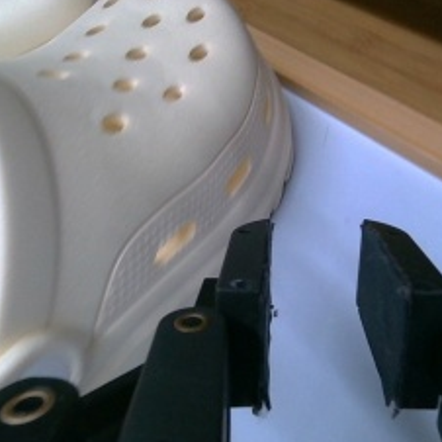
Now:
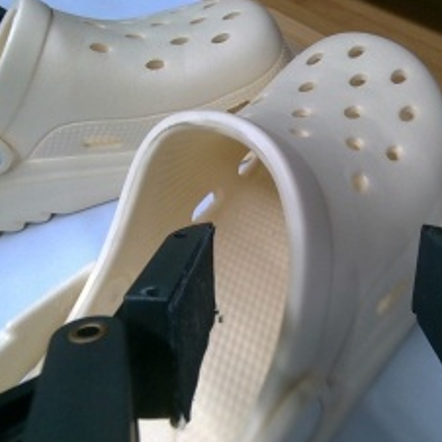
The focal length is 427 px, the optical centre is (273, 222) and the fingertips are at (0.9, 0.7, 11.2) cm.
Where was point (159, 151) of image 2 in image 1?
out of view
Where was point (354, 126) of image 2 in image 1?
[133, 67]
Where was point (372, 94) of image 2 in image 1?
[163, 35]
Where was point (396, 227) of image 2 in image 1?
[165, 169]
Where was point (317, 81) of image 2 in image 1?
[108, 23]
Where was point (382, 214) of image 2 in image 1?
[142, 155]
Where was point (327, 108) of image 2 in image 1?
[108, 50]
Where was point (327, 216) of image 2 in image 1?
[51, 157]
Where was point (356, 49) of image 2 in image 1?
out of view
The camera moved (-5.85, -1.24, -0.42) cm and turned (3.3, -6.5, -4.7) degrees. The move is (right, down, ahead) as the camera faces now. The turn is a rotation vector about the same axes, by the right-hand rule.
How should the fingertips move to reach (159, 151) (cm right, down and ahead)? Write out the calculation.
In image 1: out of view, so can't triangulate
Estimated depth ~ 13.4 cm
Right of the camera = (x - centre x) * depth / focal length = (159 - 273) * 13.4 / 427 = -3.6 cm
Down from the camera = (y - centre y) * depth / focal length = (151 - 222) * 13.4 / 427 = -2.2 cm
Offset = (right, down, depth) - fingertips = (-3.6, -2.2, 13.4) - (0.9, 0.7, 11.2) = (-4.5, -2.9, 2.2) cm
Between the fingers? no
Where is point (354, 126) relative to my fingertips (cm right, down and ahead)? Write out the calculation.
In image 1: (133, 67)
Lens distortion: small
Corrected for the turn = (133, 67) rotated by (-3.3, 6.5, 4.7) degrees = (198, 90)
Disparity in x = 198 - 354 = -156 px
Pixels from centre = 198 - 273 = -75 px
Depth = (focal length * move right - pixels from centre * move ahead) / disparity = (427 * (-5.85) - (-75) * (-0.42)) / (-156) = (-2497.95 - 31.5) / (-156) = -2529.45 / (-156) = 16.2 cm
Right of the camera = (x - centre x) * depth / focal length = (354 - 273) * 16.2 / 427 = 3.1 cm
Down from the camera = (y - centre y) * depth / focal length = (126 - 222) * 16.2 / 427 = -3.6 cm
Offset = (right, down, depth) - fingertips = (3.1, -3.6, 16.2) - (0.9, 0.7, 11.2) = (2.2, -4.3, 5.0) cm
Between the fingers? no
